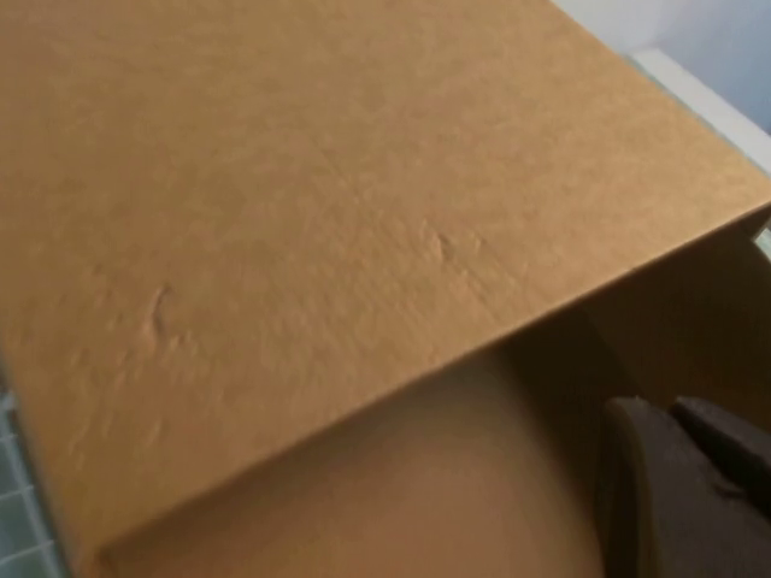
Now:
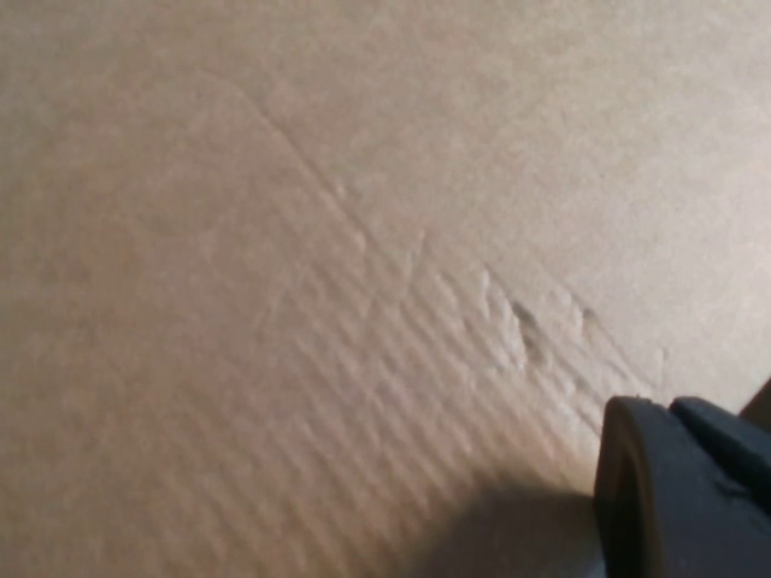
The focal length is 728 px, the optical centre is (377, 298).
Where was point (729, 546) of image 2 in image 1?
on the gripper
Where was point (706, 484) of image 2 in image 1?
on the gripper
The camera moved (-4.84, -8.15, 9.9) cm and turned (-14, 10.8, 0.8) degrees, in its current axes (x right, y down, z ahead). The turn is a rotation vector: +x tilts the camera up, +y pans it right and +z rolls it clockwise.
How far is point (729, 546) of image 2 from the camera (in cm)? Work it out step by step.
In image 1: it moves with the camera, so can't triangulate
Depth ~ 7.5 cm
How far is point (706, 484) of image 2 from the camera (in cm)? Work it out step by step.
In image 1: it moves with the camera, so can't triangulate
Depth ~ 8.8 cm
